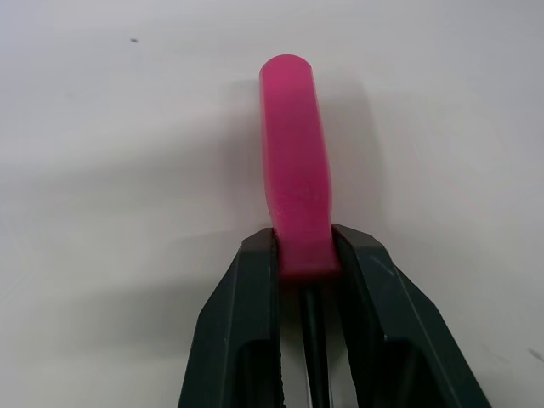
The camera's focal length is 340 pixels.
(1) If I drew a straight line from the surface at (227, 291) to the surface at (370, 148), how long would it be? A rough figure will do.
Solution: About 3 inches
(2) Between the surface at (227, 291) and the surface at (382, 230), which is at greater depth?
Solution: The surface at (382, 230)
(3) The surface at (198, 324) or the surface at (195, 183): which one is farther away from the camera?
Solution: The surface at (195, 183)
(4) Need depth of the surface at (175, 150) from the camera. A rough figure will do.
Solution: About 5 inches
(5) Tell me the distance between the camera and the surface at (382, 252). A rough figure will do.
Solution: About 3 inches
